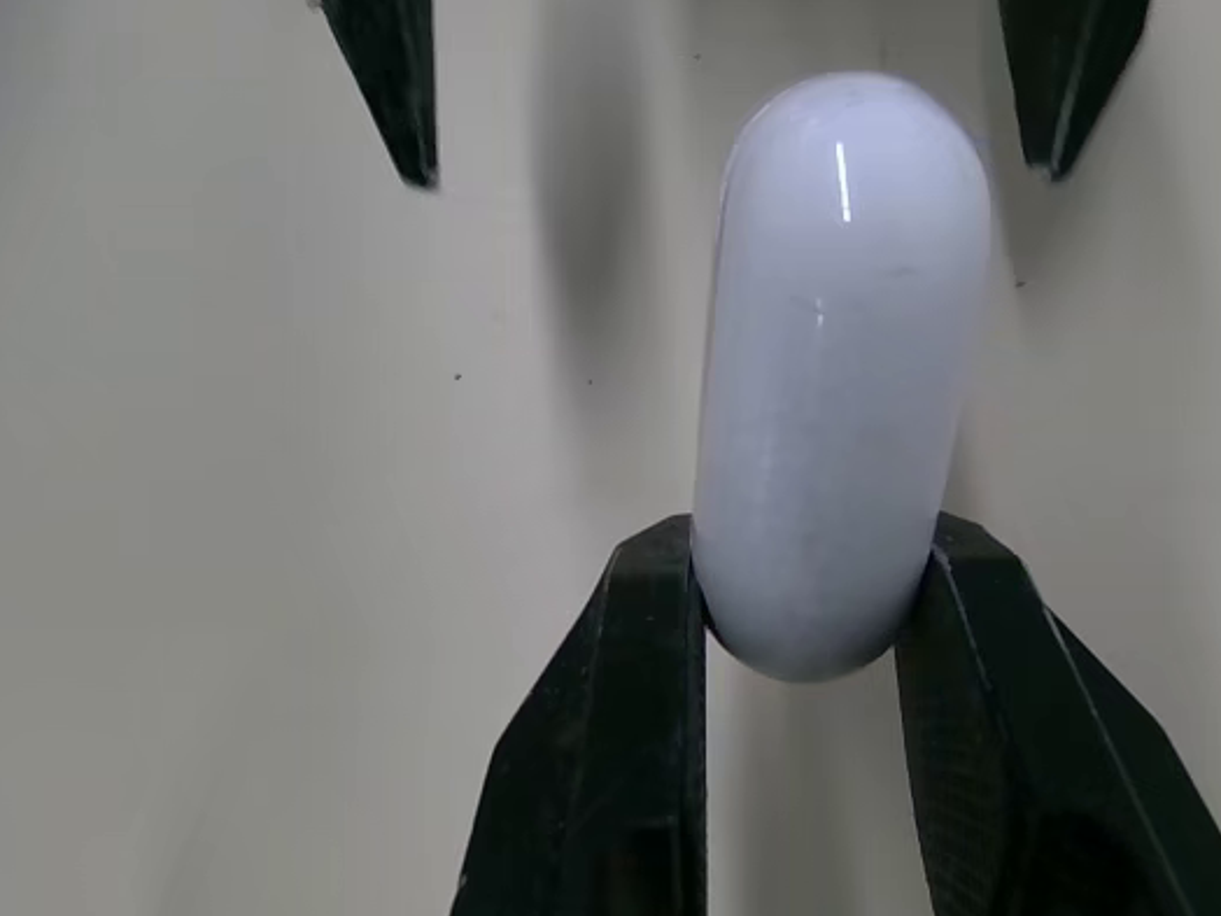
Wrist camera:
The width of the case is 2.1 centimetres.
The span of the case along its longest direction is 5.0 centimetres.
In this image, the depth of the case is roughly 6.8 centimetres.
